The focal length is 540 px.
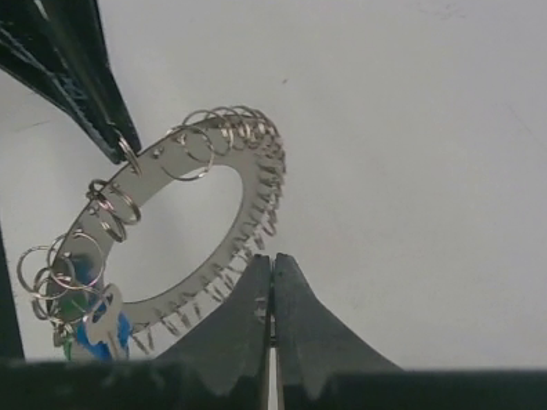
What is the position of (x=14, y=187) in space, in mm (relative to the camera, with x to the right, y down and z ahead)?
(-215, -15, 447)

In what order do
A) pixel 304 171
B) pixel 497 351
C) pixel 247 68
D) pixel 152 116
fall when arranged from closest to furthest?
pixel 497 351
pixel 304 171
pixel 152 116
pixel 247 68

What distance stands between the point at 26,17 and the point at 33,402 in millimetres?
167

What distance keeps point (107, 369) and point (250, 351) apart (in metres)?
0.053

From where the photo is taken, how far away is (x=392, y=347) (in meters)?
0.372

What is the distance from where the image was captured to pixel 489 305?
0.387 m

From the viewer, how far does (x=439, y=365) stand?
365 millimetres

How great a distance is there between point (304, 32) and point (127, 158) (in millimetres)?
384

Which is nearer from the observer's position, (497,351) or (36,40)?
(36,40)

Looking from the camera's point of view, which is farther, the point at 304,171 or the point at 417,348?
the point at 304,171

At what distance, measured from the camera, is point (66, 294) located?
0.227 metres

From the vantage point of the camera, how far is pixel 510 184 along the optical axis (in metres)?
0.443

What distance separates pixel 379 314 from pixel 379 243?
0.057m

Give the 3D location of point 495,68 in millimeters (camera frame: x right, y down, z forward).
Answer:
(213, -132, 515)

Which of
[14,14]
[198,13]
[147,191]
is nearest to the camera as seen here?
[14,14]

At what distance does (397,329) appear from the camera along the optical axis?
0.379 meters

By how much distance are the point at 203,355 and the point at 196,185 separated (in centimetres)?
36.9

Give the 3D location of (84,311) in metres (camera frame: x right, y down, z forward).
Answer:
(-0.081, 0.046, 0.231)

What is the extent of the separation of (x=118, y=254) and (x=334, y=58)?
278mm

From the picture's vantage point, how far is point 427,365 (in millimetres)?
366

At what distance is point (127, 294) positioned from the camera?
1.293 ft

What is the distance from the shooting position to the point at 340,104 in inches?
19.38

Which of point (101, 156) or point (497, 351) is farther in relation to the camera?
point (101, 156)
